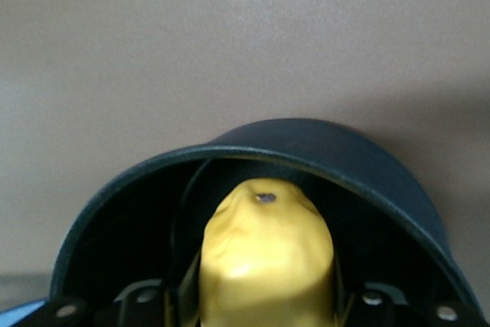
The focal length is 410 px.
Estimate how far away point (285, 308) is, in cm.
12.6
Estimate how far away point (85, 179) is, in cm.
26.1
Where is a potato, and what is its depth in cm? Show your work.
Position in the image: (266, 265)
Edge pixels: (199, 272), (333, 272)
Apparent span = 333 - 199 = 134 px
Physical span ≈ 4.3 cm
Depth = focal length * physical span / apparent span = 410 * 4.3 / 134 = 13.2 cm
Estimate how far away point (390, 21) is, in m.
0.202
